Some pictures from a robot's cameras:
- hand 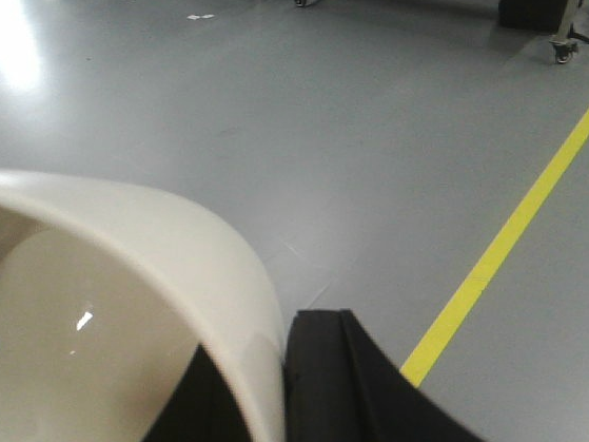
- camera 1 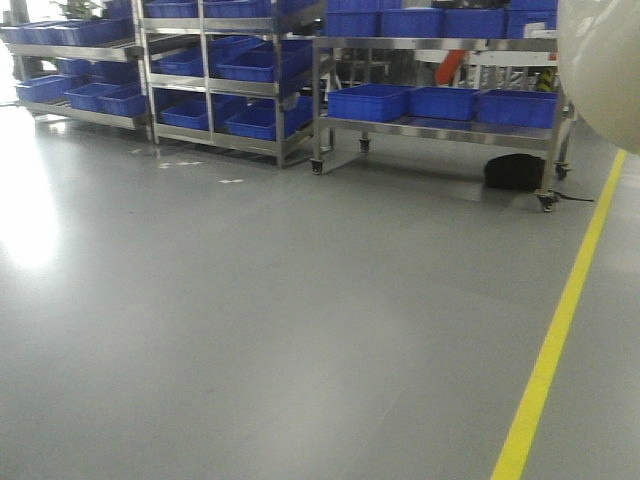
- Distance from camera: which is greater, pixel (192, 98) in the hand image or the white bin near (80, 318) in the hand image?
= pixel (192, 98) in the hand image
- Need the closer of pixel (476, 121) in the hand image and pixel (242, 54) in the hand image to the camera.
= pixel (476, 121) in the hand image
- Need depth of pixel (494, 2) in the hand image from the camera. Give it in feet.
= 9.1
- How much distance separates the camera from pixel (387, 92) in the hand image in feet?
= 7.0
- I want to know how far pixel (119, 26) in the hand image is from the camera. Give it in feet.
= 8.9
